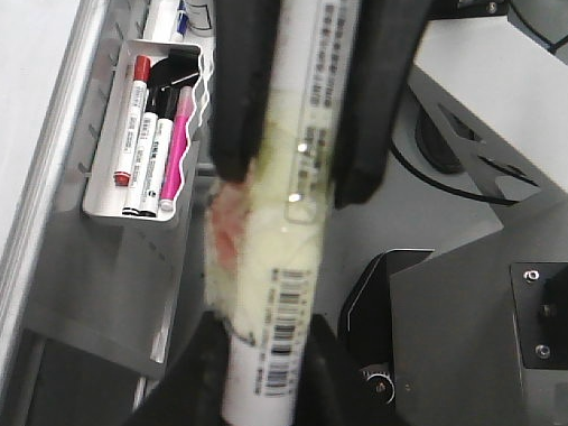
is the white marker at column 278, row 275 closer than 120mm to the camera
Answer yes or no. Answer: yes
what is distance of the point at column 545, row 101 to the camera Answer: about 461mm
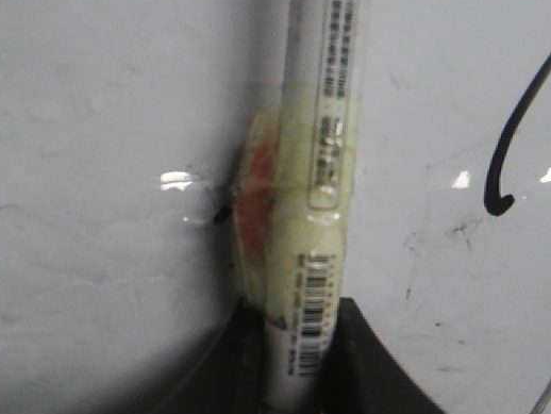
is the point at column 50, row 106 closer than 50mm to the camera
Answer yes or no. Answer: no
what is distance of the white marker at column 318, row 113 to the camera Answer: about 87mm
